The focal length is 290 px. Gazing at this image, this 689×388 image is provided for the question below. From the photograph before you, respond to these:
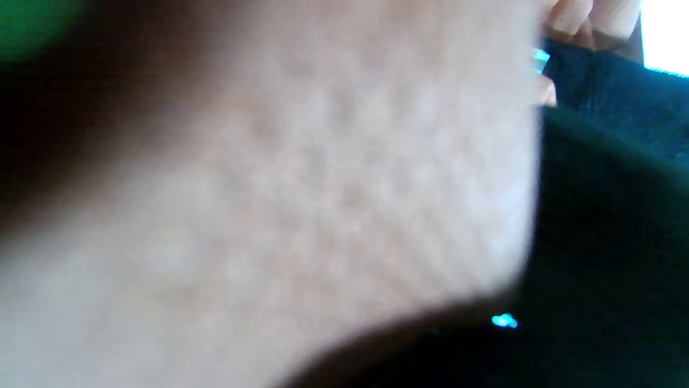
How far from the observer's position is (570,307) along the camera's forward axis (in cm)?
5.4
